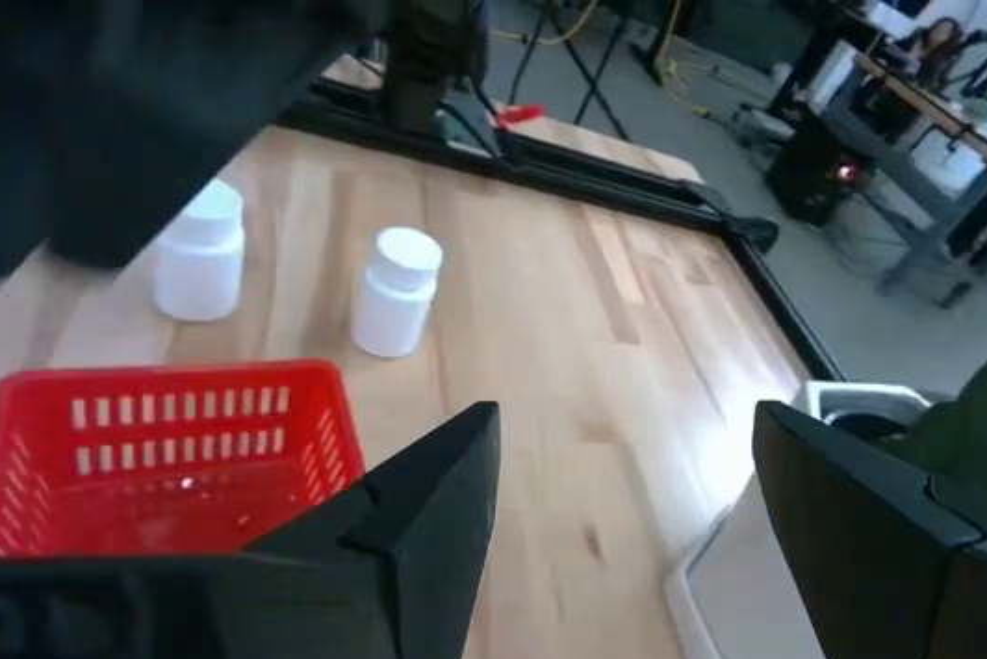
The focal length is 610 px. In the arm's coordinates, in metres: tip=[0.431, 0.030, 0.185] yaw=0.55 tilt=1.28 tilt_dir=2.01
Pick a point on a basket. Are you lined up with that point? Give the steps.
Basket: pixel (162, 461)
Spot straight below the gripper: below the picture
Gap right in the picture: about -0.136 m
Gap up in the picture: about 0.090 m
Picture right, in the arm's axes = (cos(yaw), sin(yaw)) = (cos(0.55), sin(0.55)) = (0.853, 0.523)
Picture up, in the arm's axes = (-sin(yaw), cos(yaw)) = (-0.523, 0.853)
Move = gap right * picture right + gap up * picture up = -0.136 * (0.853, 0.523) + 0.090 * (-0.523, 0.853) = (-0.163, 0.006) m
Goal = tip + move = (0.431, 0.030) + (-0.163, 0.006) = (0.268, 0.036) m
Distance to move = sqrt((-0.163)^2 + 0.006^2) = 0.163 m
Lined up (within 0.02 m)? 0.163 >= 0.02, so no
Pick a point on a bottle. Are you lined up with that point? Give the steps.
Bottle: pixel (396, 290)
Spot straight below the gripper: below the picture
Gap right in the picture: about -0.069 m
Gap up in the picture: about 0.199 m
Picture right, in the arm's axes = (cos(yaw), sin(yaw)) = (cos(0.55), sin(0.55)) = (0.853, 0.523)
Picture up, in the arm's axes = (-sin(yaw), cos(yaw)) = (-0.523, 0.853)
Move = gap right * picture right + gap up * picture up = -0.069 * (0.853, 0.523) + 0.199 * (-0.523, 0.853) = (-0.163, 0.134) m
Goal = tip + move = (0.431, 0.030) + (-0.163, 0.134) = (0.268, 0.164) m
Distance to move = sqrt((-0.163)^2 + 0.134^2) = 0.211 m
Lined up (within 0.02 m)? 0.211 >= 0.02, so no
